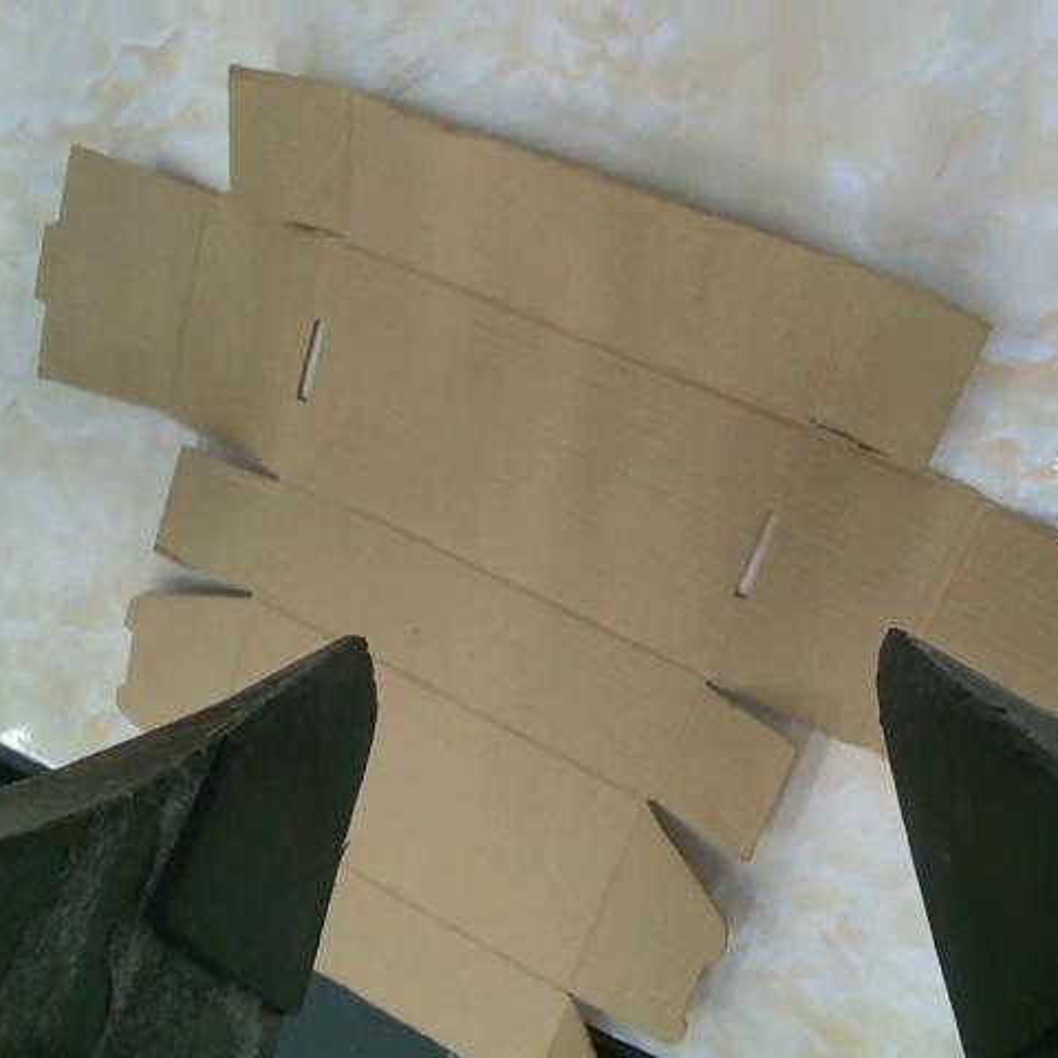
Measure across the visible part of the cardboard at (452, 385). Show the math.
Physical span ≈ 29.1 cm
Opposite edges: (232, 100), (773, 801)
Apparent span = √((773 − 232)² + (801 − 100)²) = 885 px
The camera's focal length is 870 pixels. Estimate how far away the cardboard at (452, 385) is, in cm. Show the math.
Depth = focal length × physical span ÷ apparent span = 870 × 29.1 ÷ 885 = 28.6 cm
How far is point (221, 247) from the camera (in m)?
0.314
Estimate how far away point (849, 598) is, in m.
0.271
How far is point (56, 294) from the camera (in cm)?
31.3
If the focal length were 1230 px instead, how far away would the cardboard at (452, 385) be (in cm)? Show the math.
Depth = focal length × physical span ÷ apparent span = 1230 × 29.1 ÷ 885 = 40.4 cm
